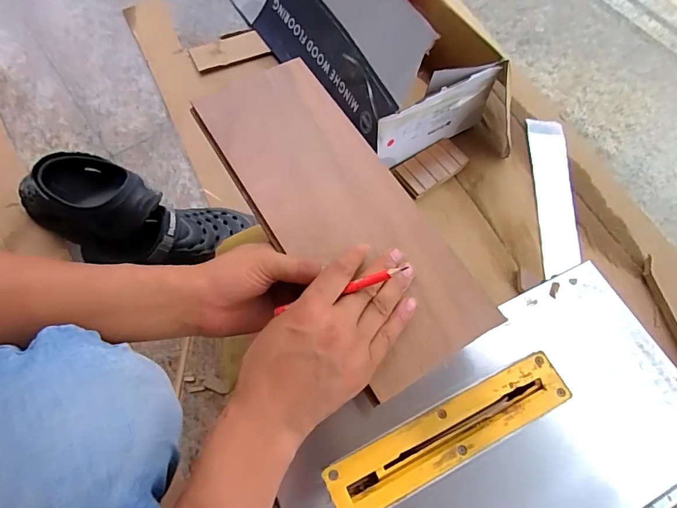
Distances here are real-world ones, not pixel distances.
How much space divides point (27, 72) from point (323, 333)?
0.970m

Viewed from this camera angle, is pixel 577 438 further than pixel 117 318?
Yes

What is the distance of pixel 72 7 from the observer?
0.965m

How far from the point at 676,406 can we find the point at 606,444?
8.1cm

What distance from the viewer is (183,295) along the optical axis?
353 mm

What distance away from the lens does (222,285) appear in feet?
1.161

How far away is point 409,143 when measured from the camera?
0.774 meters

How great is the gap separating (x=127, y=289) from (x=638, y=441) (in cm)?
47.0

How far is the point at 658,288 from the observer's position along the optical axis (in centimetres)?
71.4

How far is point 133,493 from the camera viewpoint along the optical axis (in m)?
0.260

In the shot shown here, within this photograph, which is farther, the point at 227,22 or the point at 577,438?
the point at 227,22

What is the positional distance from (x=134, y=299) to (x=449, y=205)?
1.916ft

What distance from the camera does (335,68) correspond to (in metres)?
0.806

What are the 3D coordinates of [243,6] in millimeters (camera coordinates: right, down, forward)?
(-217, -562, 963)

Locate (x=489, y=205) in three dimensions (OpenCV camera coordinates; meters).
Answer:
(0.280, -0.089, 0.785)

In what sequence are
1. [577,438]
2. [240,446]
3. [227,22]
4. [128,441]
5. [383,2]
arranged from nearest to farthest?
1. [128,441]
2. [240,446]
3. [577,438]
4. [383,2]
5. [227,22]

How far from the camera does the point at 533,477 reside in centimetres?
37.5

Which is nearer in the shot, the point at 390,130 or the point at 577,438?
the point at 577,438

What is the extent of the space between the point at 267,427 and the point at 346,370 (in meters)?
0.068

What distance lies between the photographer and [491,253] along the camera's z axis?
74.4 cm

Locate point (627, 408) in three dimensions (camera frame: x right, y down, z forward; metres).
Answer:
(0.271, 0.145, 0.398)

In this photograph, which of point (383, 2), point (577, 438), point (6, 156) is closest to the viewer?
point (577, 438)

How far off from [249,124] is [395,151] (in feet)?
1.248
